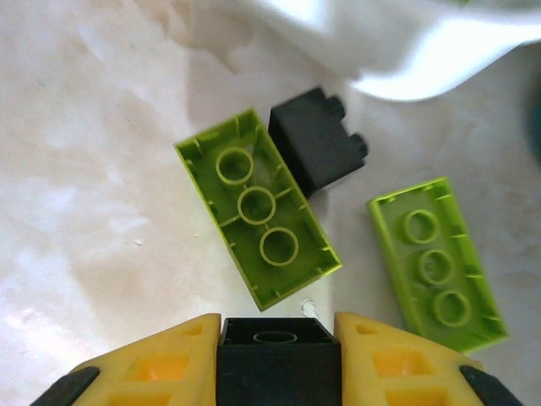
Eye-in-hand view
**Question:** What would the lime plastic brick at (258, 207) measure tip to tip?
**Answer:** 6.3 cm.

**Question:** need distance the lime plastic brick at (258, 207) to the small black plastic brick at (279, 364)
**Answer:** 6.1 cm.

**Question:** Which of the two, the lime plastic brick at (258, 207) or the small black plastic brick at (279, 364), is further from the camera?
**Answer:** The lime plastic brick.

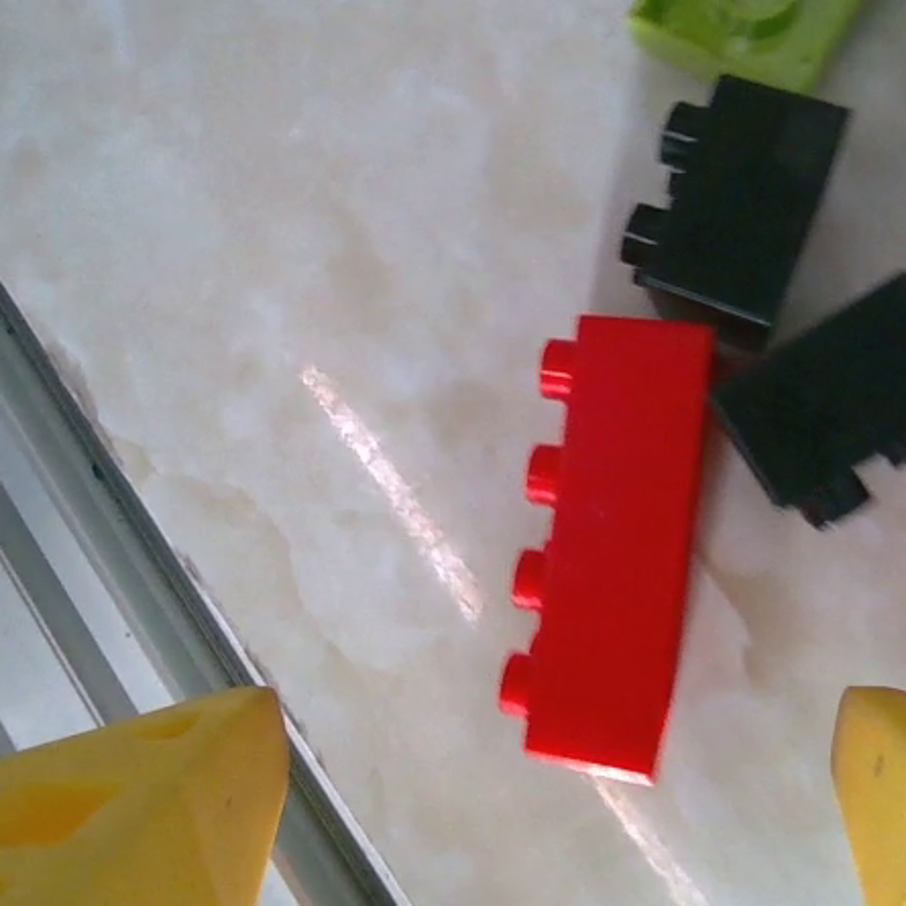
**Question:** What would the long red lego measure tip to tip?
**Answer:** 6.3 cm.

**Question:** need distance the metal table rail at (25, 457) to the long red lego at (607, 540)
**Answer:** 13.5 cm.

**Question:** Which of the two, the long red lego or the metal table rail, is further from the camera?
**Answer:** The metal table rail.

